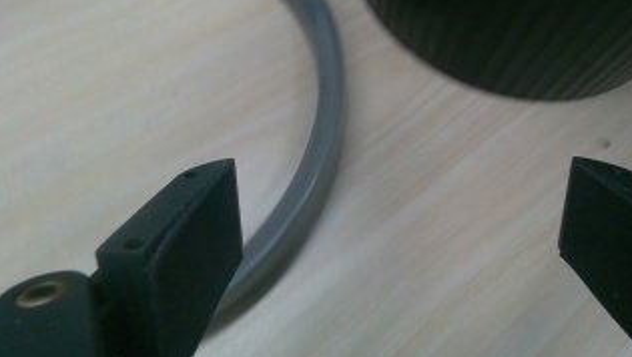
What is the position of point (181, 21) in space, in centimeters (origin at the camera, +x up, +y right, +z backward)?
(8.4, -7.1, -23.5)

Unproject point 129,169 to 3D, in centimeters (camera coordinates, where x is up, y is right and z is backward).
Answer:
(0.4, -8.3, -20.4)

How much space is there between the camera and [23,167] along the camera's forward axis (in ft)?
0.672

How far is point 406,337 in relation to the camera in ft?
0.581

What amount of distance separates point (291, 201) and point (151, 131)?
0.267ft

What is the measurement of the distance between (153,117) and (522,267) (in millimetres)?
184

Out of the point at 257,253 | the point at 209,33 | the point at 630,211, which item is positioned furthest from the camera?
the point at 209,33

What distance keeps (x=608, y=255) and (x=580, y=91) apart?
0.548 ft

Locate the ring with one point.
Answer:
(322,117)

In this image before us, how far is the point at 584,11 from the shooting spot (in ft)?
0.522

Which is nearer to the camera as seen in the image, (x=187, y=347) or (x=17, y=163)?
(x=187, y=347)

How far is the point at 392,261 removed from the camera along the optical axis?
188mm

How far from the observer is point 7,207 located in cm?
19.8

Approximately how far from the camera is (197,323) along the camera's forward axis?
3.21 inches

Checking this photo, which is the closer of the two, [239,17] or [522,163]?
[522,163]

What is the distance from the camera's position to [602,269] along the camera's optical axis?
0.262 ft

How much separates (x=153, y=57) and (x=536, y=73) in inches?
7.55

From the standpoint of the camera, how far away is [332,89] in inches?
8.08
